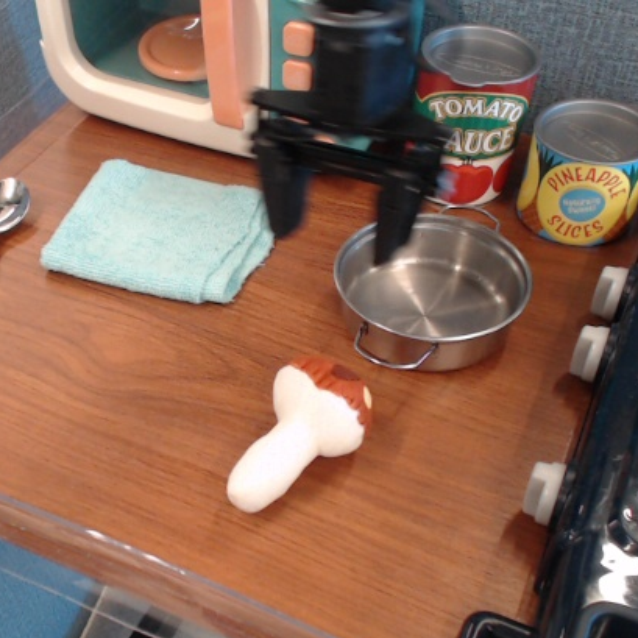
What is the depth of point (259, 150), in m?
0.451
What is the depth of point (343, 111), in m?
0.417
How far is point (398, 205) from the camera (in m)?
0.424
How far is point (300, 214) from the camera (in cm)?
48.1
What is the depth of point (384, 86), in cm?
42.0
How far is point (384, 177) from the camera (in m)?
0.420
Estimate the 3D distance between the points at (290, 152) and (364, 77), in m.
0.060
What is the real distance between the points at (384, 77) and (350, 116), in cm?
2.3
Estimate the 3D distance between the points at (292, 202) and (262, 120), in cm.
4.2
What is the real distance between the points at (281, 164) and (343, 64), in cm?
6.0
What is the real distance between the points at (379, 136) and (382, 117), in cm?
1.5
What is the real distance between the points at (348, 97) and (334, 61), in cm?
1.6
